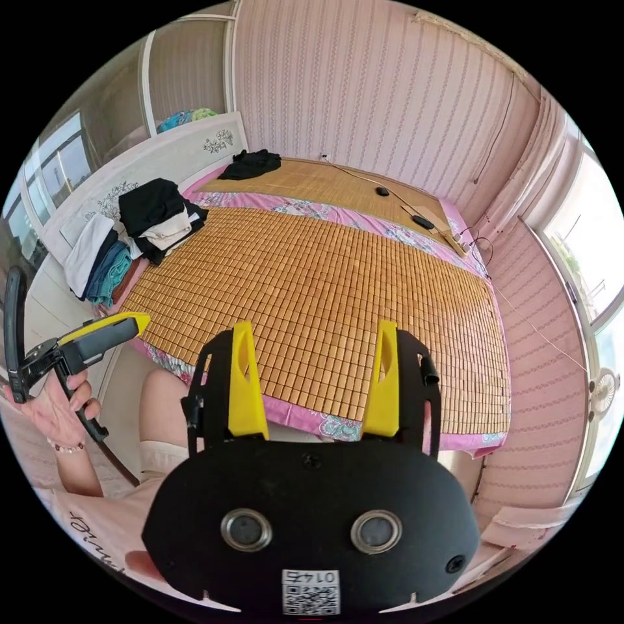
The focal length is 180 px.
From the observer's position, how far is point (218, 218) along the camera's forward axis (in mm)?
875

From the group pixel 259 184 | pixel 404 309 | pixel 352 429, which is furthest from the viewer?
pixel 259 184

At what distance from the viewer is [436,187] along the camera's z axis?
4.056ft

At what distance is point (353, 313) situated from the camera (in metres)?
0.64

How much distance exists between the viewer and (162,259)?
689mm

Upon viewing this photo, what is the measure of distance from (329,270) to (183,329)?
60.1cm

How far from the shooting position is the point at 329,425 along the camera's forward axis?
47.7cm

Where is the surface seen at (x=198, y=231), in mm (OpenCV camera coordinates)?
(-623, -471, 814)

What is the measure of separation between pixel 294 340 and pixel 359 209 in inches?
35.14

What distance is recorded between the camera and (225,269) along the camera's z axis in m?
0.69

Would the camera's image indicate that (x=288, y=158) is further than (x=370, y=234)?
Yes

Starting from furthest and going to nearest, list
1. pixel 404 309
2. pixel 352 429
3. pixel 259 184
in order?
pixel 259 184
pixel 404 309
pixel 352 429

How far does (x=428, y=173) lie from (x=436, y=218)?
0.64 m

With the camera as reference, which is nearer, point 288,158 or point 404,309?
point 404,309

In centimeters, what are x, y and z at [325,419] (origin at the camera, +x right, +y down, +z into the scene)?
(3.6, 28.8, 47.9)

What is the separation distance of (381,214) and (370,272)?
1.768 ft

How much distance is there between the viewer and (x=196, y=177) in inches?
42.22

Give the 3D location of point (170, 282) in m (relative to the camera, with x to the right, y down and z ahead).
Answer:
(-0.626, -0.159, 0.651)

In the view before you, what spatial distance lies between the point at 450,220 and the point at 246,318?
1.60 metres

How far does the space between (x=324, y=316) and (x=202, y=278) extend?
52.2cm

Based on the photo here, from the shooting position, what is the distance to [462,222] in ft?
3.64

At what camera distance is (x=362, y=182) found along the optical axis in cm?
119.5

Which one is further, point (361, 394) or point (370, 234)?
point (370, 234)
